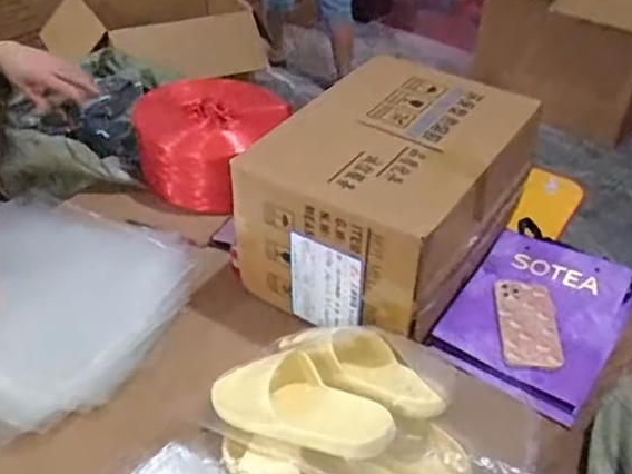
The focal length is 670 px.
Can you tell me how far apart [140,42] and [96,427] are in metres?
1.426

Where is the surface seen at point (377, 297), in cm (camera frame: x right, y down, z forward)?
(7.6, 7.4, 82.2)

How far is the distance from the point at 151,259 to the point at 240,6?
1.198 meters

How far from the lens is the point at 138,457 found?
765mm

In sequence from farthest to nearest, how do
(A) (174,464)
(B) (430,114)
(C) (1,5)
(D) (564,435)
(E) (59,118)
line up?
1. (C) (1,5)
2. (E) (59,118)
3. (B) (430,114)
4. (D) (564,435)
5. (A) (174,464)

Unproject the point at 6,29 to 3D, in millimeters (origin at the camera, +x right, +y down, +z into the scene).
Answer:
(-929, -622, 2027)

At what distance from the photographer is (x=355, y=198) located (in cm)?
79.2

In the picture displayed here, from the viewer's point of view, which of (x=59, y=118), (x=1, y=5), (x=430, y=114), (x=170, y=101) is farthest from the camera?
(x=1, y=5)

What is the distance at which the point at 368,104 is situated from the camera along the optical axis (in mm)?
922

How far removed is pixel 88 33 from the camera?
6.018 ft

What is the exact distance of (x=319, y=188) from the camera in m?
0.804

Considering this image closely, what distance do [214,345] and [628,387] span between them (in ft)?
1.687

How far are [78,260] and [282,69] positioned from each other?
1.721 meters

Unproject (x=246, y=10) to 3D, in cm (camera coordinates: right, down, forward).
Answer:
(-20.2, -65.9, 196.3)

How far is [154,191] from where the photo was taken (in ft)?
3.708

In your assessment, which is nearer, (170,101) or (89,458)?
(89,458)

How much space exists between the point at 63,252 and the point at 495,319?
2.036 ft

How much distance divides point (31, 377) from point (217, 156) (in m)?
0.449

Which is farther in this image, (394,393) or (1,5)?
(1,5)

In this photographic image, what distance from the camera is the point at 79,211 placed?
3.398ft

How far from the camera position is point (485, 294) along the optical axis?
95.9cm

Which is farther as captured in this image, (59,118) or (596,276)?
(59,118)

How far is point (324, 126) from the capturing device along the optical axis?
86.7cm
